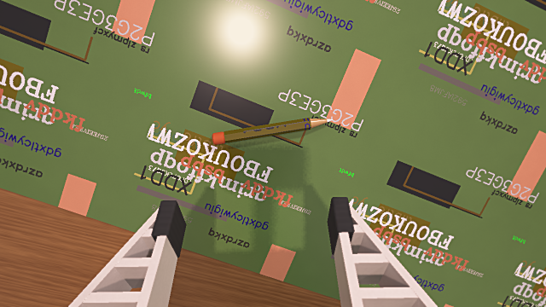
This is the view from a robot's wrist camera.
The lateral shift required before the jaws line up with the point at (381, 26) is 0.09 meters right.
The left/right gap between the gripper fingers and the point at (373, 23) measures 0.08 meters right.
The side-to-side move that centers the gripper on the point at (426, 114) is 0.12 meters right.
